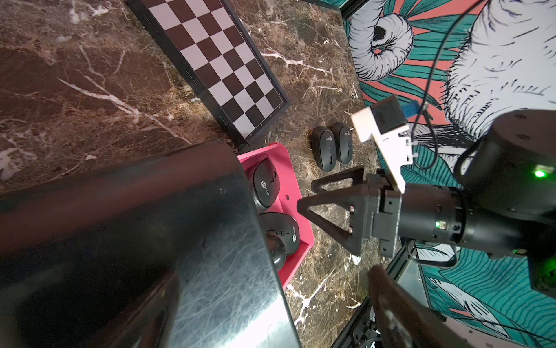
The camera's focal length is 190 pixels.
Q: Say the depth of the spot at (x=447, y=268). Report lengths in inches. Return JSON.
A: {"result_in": 24.8}
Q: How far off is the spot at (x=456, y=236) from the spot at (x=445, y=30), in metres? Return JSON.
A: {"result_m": 0.546}
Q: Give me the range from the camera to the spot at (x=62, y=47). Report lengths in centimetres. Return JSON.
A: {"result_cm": 22.2}
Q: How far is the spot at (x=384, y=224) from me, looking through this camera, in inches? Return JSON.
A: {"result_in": 7.0}
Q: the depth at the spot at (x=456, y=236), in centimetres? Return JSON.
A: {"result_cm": 17.5}
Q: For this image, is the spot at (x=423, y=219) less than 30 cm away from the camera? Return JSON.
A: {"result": true}
